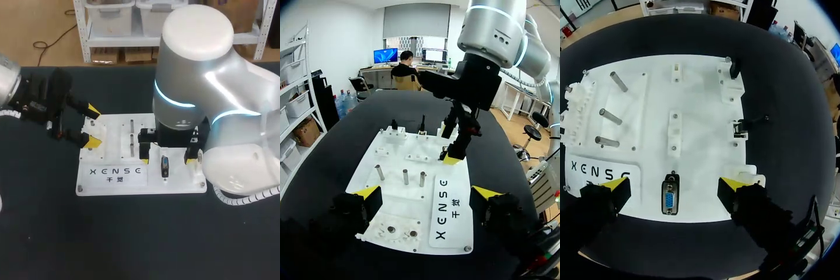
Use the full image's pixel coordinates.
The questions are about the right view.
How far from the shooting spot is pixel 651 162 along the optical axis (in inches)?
5.51

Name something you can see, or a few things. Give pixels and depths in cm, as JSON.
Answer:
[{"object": "white board", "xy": [697, 100], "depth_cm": 15.9}, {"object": "thin black stub", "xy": [742, 126], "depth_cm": 12.5}, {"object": "blue multi-pin connector", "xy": [669, 200], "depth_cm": 9.5}]

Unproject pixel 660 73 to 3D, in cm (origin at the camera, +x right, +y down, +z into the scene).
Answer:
(-5.7, -10.1, 16.0)

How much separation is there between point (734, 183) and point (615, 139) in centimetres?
14.6

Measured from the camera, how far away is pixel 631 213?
0.13 metres

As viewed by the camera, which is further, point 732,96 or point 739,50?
point 739,50

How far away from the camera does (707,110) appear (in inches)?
6.21

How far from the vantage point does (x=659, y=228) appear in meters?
0.13

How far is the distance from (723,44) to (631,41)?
195 millimetres

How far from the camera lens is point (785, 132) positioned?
175mm

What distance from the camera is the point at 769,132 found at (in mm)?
171

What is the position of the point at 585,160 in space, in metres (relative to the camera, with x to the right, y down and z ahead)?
(-0.168, 0.034, 0.124)

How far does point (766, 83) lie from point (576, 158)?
1.166 feet

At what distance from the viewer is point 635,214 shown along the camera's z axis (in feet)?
0.41

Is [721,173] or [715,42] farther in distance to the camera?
[715,42]

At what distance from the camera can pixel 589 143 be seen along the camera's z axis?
129 mm

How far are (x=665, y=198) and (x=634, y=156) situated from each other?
74mm

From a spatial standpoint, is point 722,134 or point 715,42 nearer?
point 722,134
